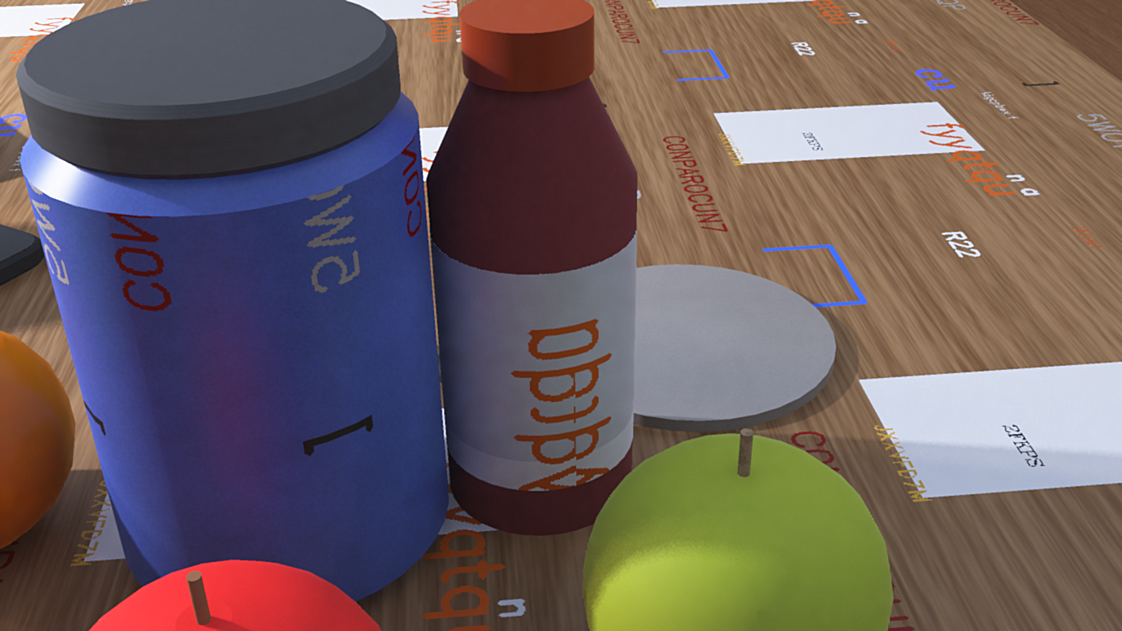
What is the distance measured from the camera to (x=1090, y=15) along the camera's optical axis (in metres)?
3.159

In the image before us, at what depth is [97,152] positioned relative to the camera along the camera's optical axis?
230 millimetres

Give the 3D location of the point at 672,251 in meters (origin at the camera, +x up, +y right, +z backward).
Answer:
(0.024, 0.041, -0.450)

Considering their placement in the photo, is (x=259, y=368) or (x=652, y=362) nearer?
(x=259, y=368)

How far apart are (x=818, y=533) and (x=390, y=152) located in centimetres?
11.5

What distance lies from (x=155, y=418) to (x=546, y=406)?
91 millimetres

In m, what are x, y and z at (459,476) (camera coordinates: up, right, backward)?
(-0.043, -0.027, -0.322)

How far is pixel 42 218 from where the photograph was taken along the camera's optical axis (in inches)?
9.68

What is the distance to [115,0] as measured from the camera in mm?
732

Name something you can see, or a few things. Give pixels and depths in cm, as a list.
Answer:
- coaster (724, 349): 38.5 cm

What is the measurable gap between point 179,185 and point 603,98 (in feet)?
1.218

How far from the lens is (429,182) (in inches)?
11.29

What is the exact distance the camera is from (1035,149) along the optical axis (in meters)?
0.524

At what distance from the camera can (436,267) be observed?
0.964ft

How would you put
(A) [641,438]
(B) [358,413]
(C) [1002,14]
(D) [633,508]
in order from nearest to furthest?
(D) [633,508] → (B) [358,413] → (A) [641,438] → (C) [1002,14]

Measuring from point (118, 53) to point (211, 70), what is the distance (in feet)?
0.080

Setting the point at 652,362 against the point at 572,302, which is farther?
the point at 652,362

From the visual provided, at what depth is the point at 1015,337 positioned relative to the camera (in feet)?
1.300
